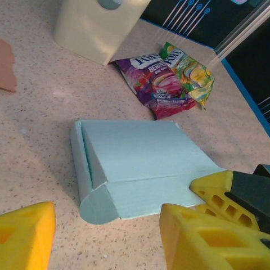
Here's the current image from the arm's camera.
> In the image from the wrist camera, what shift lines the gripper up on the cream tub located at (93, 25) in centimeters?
Slide 2.6 centimeters to the left and 7.0 centimeters up.
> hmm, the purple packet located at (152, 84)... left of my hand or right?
Pretty sure it's right.
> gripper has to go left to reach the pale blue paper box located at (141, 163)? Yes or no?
no
